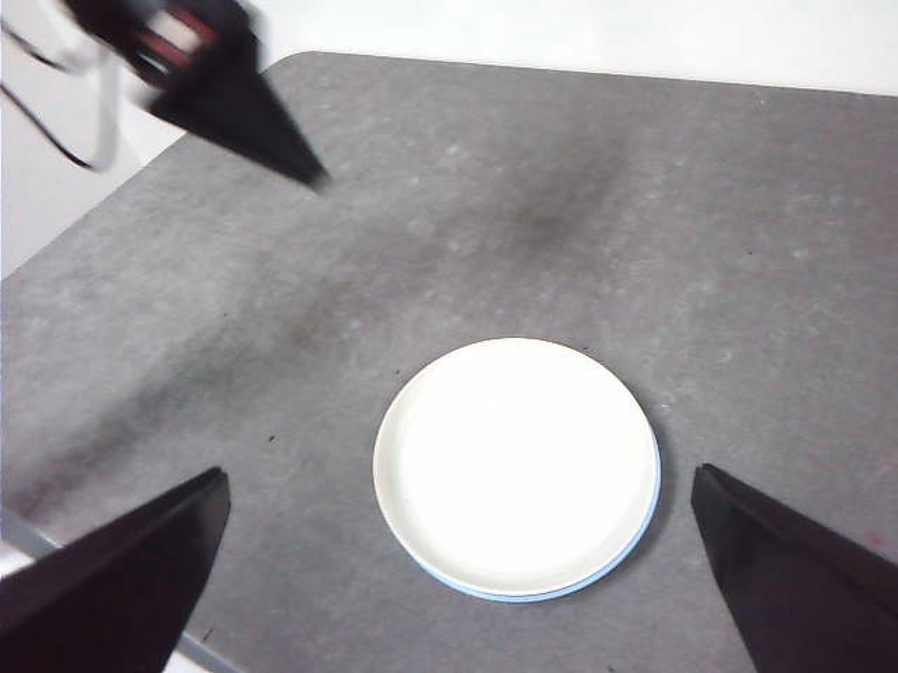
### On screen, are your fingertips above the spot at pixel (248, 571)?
Yes.

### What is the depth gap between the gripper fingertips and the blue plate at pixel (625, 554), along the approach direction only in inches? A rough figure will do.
9

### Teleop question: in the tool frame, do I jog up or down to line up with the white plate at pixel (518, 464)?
down

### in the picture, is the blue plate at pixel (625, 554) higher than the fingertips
No.

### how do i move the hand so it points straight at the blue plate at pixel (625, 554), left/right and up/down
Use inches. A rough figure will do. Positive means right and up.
(4, -8)

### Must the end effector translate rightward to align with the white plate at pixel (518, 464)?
Yes.

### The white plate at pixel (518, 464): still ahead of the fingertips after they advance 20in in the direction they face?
No.

